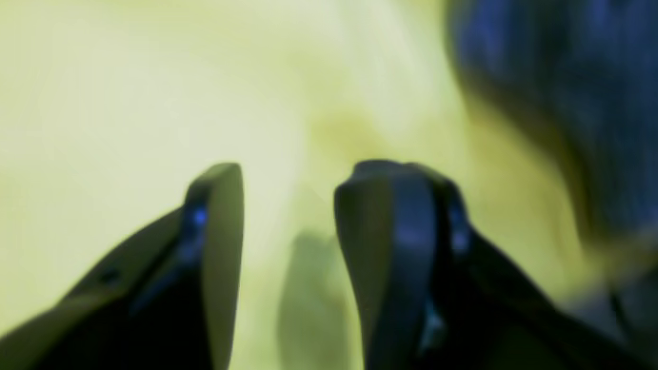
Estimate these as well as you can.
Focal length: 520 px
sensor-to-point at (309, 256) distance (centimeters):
15.8
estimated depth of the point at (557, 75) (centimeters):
16.7
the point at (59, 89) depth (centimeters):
14.2
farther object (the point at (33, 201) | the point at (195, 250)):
point at (33, 201)
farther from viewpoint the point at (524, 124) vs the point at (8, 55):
point at (524, 124)
